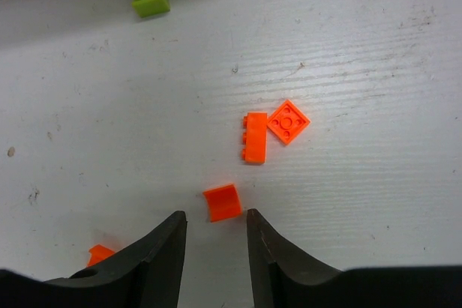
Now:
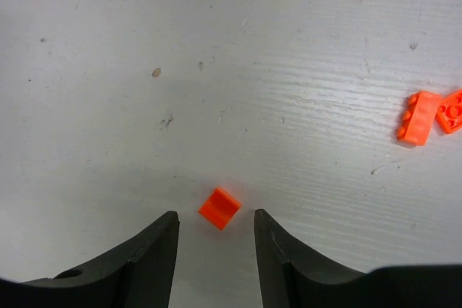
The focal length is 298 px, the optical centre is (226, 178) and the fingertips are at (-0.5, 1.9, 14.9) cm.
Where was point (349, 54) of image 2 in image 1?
[180, 90]
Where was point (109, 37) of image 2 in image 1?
out of view
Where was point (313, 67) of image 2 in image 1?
[153, 109]
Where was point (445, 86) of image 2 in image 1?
[274, 100]
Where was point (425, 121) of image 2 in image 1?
[259, 140]
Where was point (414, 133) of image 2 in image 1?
[253, 154]
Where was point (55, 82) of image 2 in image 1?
out of view
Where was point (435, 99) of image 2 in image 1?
[262, 118]
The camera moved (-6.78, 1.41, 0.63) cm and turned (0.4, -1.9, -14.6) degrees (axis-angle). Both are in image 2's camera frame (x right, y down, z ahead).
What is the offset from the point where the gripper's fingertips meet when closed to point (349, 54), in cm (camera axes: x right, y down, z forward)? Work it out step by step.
In image 1: (180, 90)
Lens distortion: small
Without the rotation = (180, 90) rotated by (-0.4, 1.9, 14.6) degrees = (213, 85)
Parallax in x = 213 − 349 = -136 px
Pixels from centre = 213 − 226 = -13 px
Depth = (focal length × move right − pixels from centre × move ahead) ÷ parallax = (298 × (-6.78) − (-13) × 0.63) ÷ (-136) = (-2020.44 − (-8.19)) ÷ (-136) = -2012.25 ÷ (-136) = 14.8 cm
Right of the camera = (x − centre x) × depth ÷ focal length = (349 − 226) × 14.8 ÷ 298 = 6.1 cm
Down from the camera = (y − centre y) × depth ÷ focal length = (54 − 178) × 14.8 ÷ 298 = -6.2 cm
Offset = (right, down, depth) − fingertips = (6.1, -6.2, 14.8) − (-0.5, 1.9, 14.9) = (6.6, -8.1, -0.1) cm
Between the fingers? no
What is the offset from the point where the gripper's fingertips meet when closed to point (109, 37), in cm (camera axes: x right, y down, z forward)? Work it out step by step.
In image 1: out of view, so can't triangulate
Depth ≈ 16.1 cm
Right of the camera = (x − centre x) × depth ÷ focal length = (109 − 226) × 16.1 ÷ 298 = -6.3 cm
Down from the camera = (y − centre y) × depth ÷ focal length = (37 − 178) × 16.1 ÷ 298 = -7.6 cm
Offset = (right, down, depth) − fingertips = (-6.3, -7.6, 16.1) − (-0.5, 1.9, 14.9) = (-5.8, -9.5, 1.2) cm
Between the fingers? no
